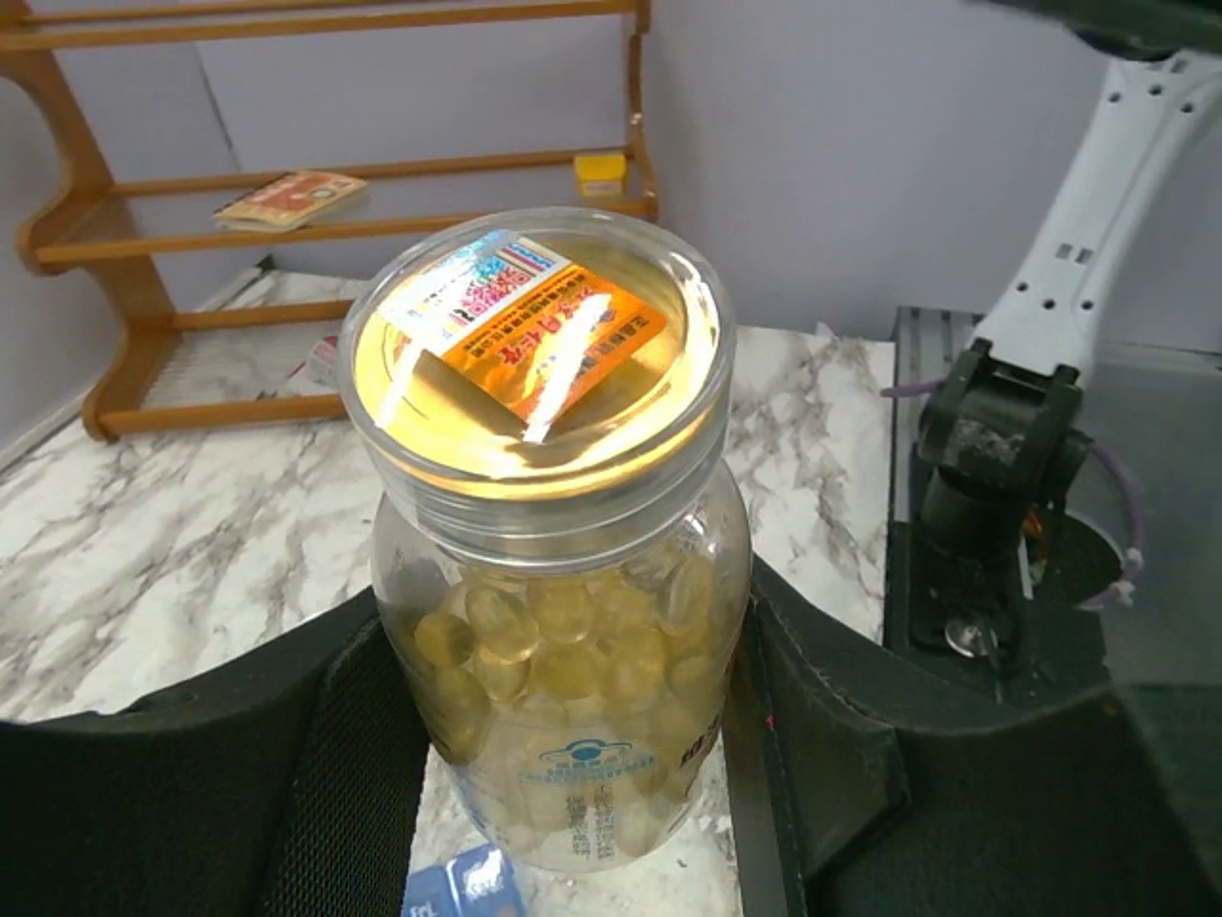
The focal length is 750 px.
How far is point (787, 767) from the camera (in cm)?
8.8
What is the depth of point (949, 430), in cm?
43.0
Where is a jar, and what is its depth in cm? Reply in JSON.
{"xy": [537, 362], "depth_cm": 6.9}
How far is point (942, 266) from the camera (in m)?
0.710
